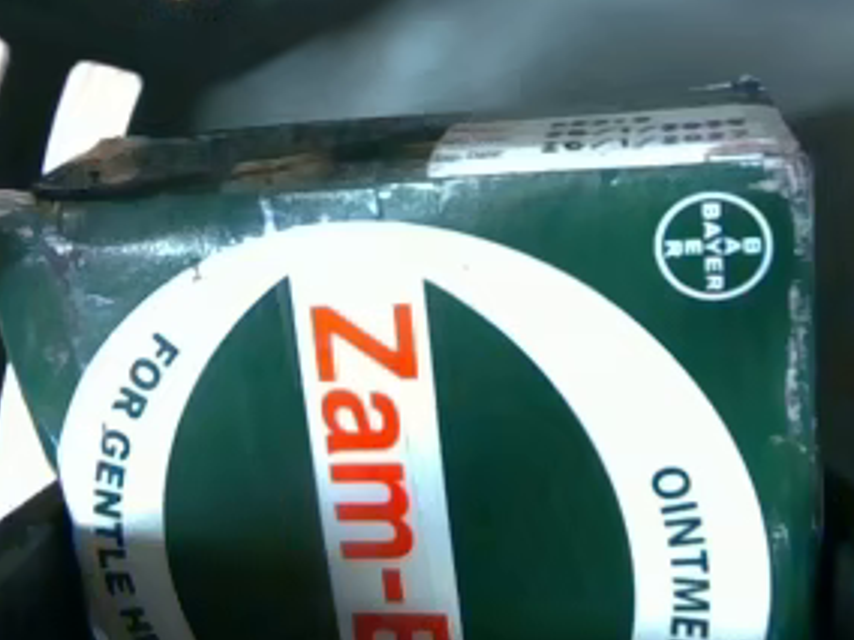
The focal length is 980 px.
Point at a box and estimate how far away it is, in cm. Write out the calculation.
Position in the image: (407, 344)
Endpoints: (59, 463), (811, 395)
Size in the image = sqrt((811 - 59)^2 + (463 - 395)^2) = 755 px
True size ≈ 6.0 cm
Depth = focal length * true size / size in the image = 980 * 6.0 / 755 = 7.8 cm
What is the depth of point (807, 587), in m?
0.075
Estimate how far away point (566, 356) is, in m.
0.073
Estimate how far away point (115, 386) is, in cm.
7.8
